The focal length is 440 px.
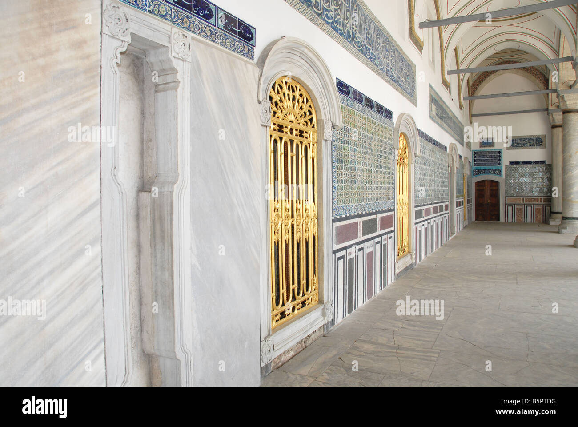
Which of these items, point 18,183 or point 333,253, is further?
point 333,253

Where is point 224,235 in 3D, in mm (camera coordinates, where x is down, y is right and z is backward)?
(106, -319, -2152)

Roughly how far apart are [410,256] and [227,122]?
4544 mm

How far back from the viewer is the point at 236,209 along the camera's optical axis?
7.34ft

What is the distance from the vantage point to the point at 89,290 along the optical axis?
150 centimetres

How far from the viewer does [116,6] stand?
158 cm

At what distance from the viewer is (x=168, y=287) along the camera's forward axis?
184 centimetres

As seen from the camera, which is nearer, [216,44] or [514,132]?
[216,44]

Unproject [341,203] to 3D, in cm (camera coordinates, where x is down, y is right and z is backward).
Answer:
(-9, 44, -371)

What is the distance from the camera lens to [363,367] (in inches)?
105

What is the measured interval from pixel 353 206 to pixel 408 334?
1238 millimetres

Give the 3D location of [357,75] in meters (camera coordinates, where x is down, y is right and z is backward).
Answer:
(-1.31, 0.65, -4.13)

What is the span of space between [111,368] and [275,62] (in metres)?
1.93

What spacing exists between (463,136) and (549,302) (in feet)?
32.9

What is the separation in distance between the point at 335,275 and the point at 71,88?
8.61 ft

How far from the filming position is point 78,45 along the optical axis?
57.1 inches

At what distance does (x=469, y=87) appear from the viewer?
50.2 ft

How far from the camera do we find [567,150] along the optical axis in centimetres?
1029

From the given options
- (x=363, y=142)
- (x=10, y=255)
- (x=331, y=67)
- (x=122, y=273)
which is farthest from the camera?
(x=363, y=142)

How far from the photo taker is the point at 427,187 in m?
7.55

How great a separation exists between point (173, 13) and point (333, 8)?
209 centimetres

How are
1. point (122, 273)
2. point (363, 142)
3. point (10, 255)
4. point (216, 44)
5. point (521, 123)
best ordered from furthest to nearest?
point (521, 123)
point (363, 142)
point (216, 44)
point (122, 273)
point (10, 255)

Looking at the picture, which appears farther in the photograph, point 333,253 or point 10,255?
point 333,253
